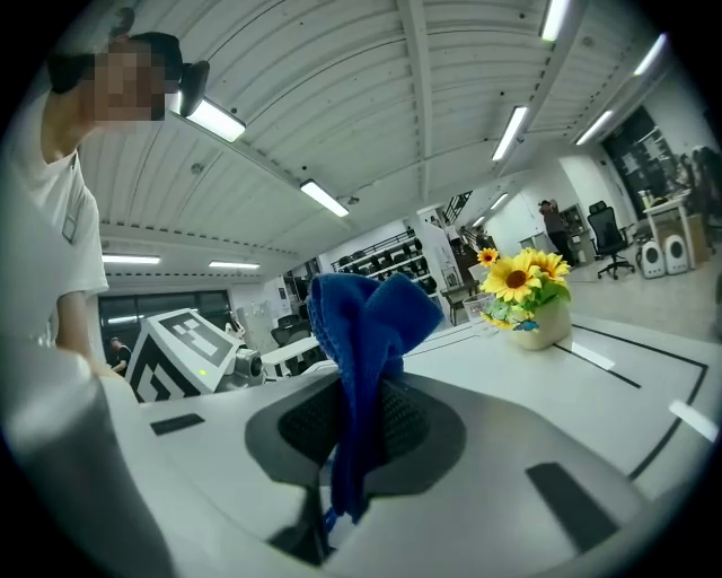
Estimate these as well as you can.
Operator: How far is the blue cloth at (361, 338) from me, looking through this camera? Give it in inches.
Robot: 3.1 inches.
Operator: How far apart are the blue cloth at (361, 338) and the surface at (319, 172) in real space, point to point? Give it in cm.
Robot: Somewhere around 273.7 centimeters.
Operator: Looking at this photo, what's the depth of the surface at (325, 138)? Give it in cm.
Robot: About 163.7 centimeters from the camera.
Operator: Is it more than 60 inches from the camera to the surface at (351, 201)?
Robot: Yes.
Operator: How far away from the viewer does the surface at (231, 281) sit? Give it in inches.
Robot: The depth is 168.9 inches.
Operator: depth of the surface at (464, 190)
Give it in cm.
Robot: 339.1 centimeters or so.
